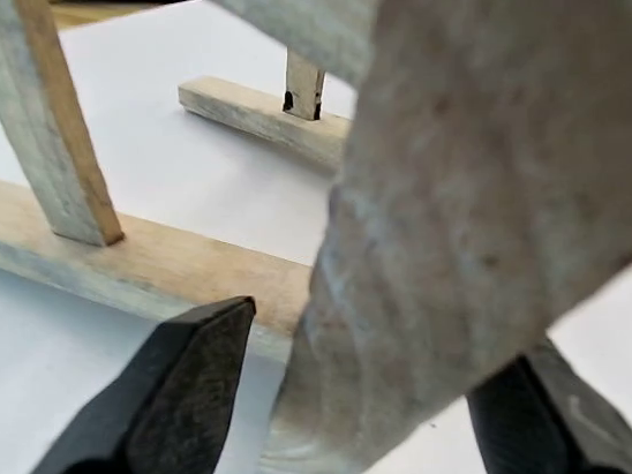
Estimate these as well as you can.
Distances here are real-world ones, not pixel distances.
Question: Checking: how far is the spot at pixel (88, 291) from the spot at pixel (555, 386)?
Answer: 14 cm

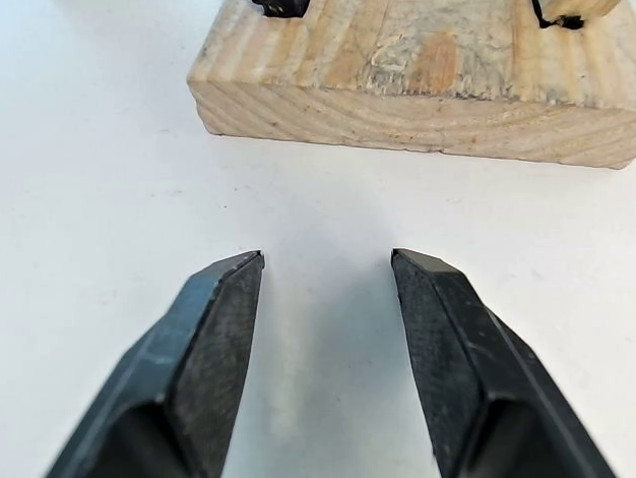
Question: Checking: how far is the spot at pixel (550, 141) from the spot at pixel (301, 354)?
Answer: 11 cm

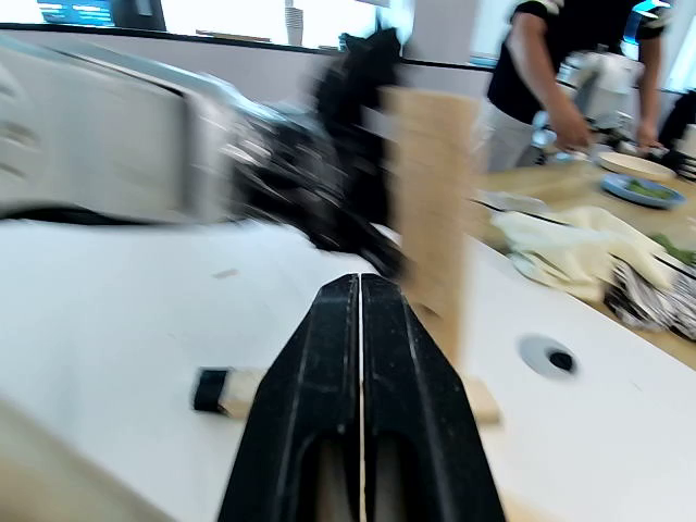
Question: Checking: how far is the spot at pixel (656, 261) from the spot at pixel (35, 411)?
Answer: 68 cm

